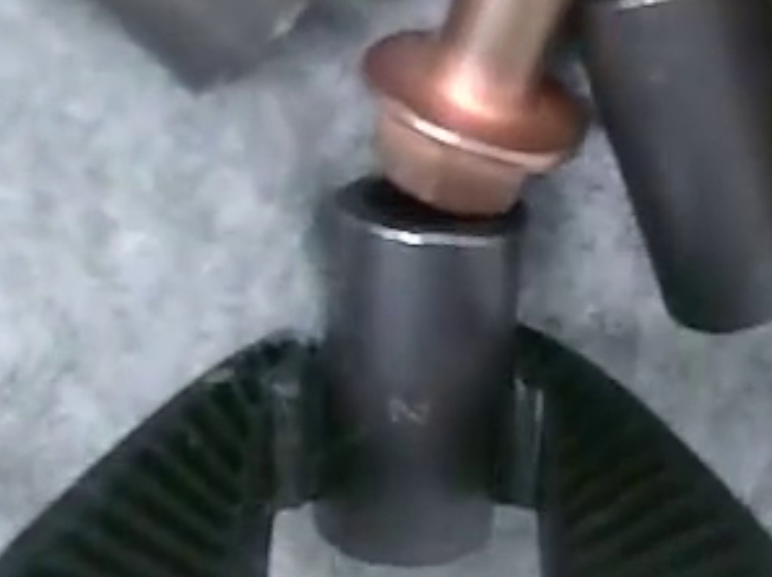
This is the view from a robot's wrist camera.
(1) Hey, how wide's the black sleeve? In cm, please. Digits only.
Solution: 1.8
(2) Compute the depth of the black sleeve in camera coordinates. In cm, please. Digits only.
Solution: 10.5
